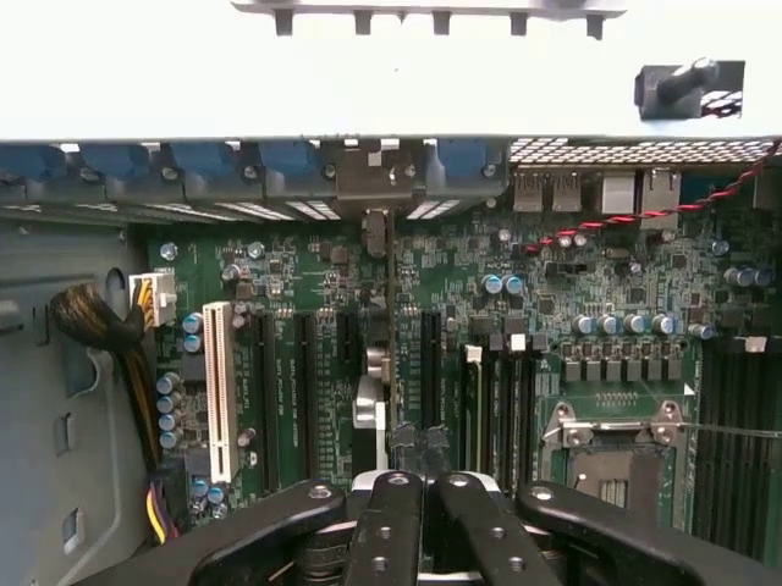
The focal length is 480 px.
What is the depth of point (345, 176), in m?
0.12
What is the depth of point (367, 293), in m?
0.23
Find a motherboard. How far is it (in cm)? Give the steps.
Location: (332, 350)
Edges: (157, 349), (751, 367)
Size in pixels = sqrt((751 - 157)^2 + (367 - 349)^2) = 594 px
Physical size: about 29.6 cm
Depth = focal length * physical size / size in pixels = 480 * 29.6 / 594 = 23.9 cm
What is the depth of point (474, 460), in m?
0.23
